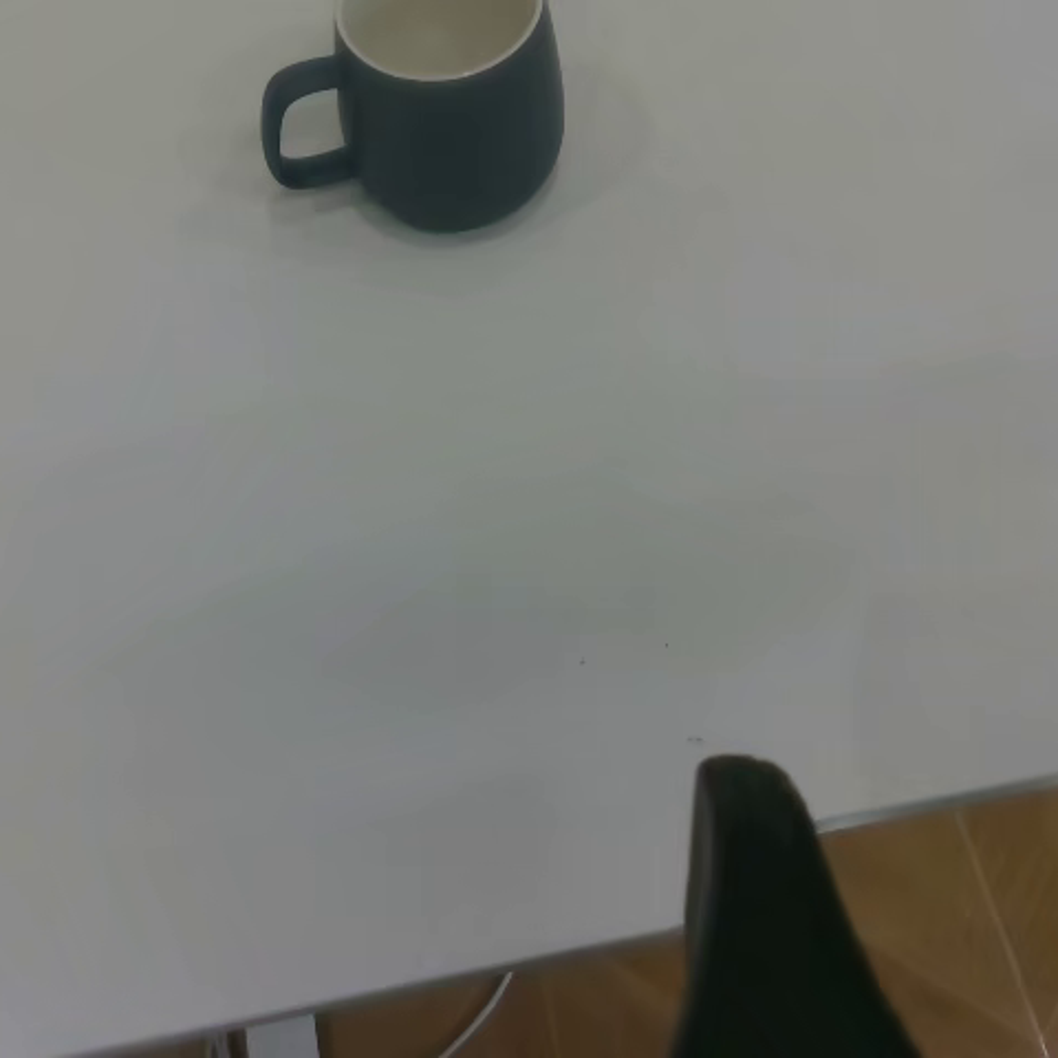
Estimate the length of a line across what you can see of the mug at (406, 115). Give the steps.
Real span: about 12.2 cm
Opposite edges: (263, 115), (563, 115)
Span in the image = 563 - 263 = 300 px
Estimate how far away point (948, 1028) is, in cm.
130.0
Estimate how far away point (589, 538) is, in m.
0.505
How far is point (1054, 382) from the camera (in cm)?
51.9
